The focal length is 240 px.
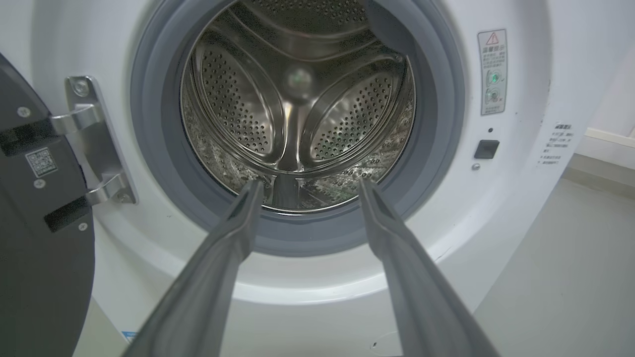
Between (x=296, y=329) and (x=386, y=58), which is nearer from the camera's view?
(x=296, y=329)

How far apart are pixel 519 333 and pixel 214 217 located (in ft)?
2.401

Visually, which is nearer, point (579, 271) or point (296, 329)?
point (296, 329)

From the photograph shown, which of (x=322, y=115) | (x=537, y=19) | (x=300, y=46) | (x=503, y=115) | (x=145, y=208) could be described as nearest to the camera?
(x=537, y=19)

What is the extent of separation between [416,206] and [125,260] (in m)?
0.383

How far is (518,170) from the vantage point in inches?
10.63

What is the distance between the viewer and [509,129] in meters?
0.262

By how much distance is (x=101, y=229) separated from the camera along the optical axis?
0.286 m

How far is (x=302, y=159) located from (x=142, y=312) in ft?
1.575

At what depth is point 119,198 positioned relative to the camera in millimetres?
284

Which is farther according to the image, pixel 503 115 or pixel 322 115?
pixel 322 115

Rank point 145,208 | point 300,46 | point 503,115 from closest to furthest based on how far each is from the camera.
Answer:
point 503,115, point 145,208, point 300,46

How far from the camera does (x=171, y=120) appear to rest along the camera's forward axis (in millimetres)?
271

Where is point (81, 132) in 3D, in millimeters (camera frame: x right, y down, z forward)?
(-233, -41, 235)

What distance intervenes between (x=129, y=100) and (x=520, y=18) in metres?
0.368

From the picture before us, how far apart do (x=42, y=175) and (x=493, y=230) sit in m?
0.479

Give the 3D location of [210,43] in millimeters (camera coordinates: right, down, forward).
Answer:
(-241, -297, 554)

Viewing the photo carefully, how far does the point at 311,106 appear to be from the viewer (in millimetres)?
628

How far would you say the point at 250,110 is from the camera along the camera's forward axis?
2.087ft

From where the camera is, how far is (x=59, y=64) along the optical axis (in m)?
0.209

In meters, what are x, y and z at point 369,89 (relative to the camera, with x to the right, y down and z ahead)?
(0.137, -0.213, 0.622)

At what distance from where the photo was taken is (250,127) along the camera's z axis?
0.660 m
